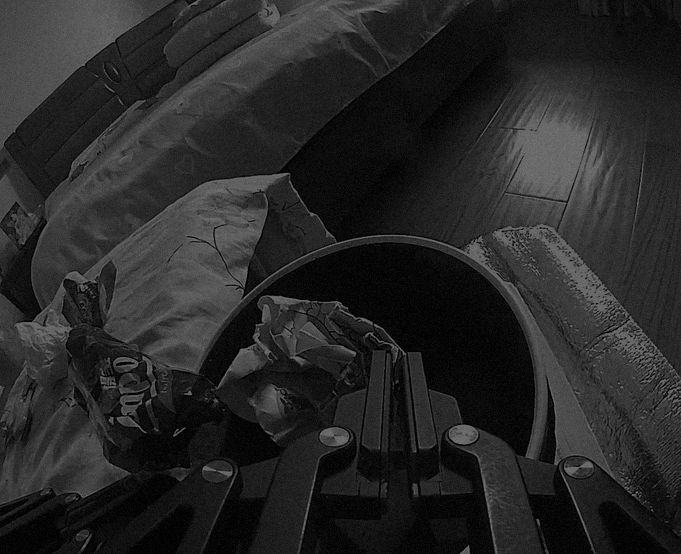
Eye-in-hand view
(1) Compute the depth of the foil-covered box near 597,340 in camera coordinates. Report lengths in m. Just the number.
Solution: 0.33
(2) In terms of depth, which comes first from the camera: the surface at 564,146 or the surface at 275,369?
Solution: surface at 275,369
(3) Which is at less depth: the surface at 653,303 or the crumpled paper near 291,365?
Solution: crumpled paper near 291,365
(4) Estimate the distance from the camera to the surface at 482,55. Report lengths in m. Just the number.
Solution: 1.22
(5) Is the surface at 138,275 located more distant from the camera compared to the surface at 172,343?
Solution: Yep.
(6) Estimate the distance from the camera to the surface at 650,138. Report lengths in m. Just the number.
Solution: 0.70
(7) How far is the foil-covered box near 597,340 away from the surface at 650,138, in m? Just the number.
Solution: 0.79
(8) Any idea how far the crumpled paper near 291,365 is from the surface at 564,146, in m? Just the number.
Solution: 1.01
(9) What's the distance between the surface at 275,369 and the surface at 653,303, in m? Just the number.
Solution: 0.68
